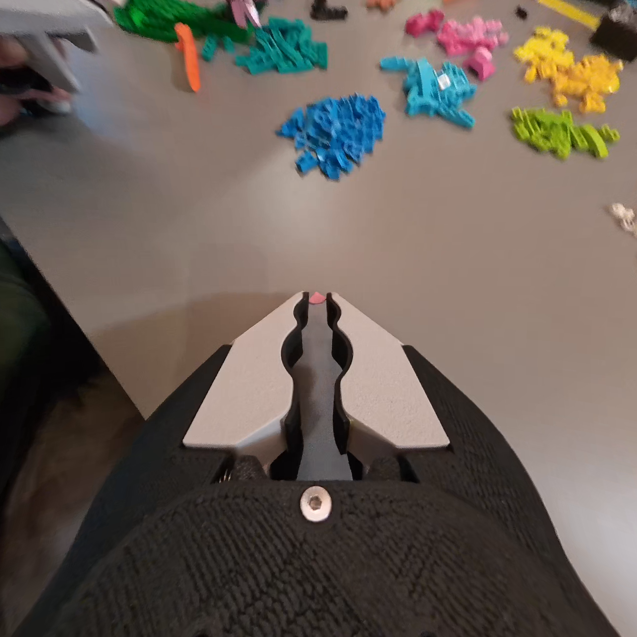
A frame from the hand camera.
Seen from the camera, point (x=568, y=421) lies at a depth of 6.1 inches.
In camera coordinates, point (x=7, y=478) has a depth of 7.5 inches.
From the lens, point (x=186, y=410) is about 2.9 inches away.
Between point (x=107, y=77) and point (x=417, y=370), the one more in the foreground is point (x=417, y=370).
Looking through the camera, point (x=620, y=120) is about 9.8 inches away.
